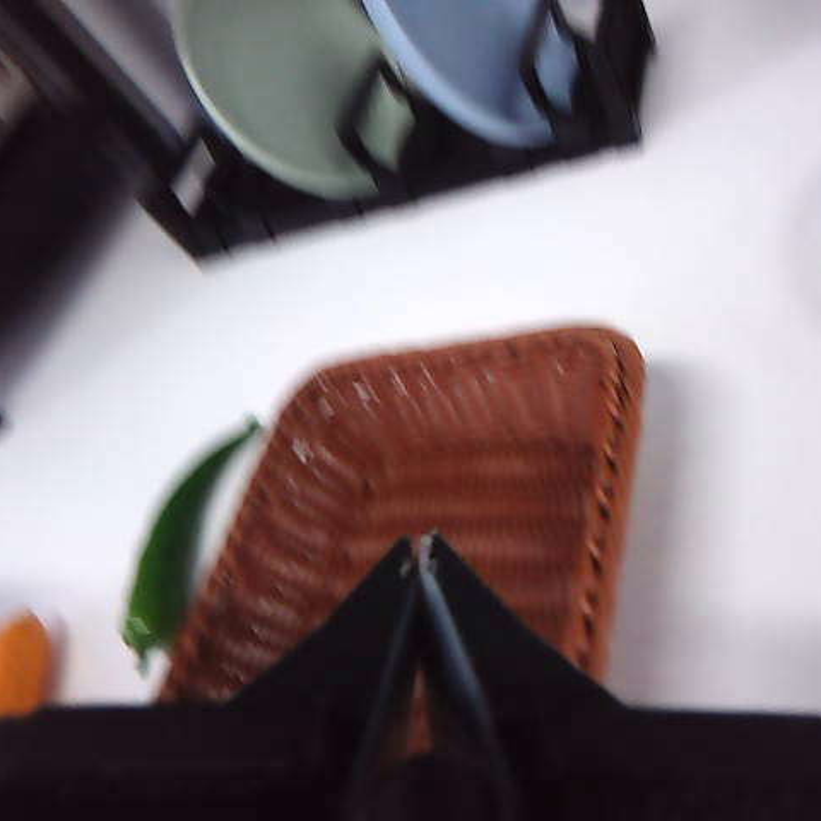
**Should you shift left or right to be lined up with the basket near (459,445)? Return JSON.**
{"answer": "right"}

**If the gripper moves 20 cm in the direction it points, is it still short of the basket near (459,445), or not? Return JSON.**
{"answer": true}

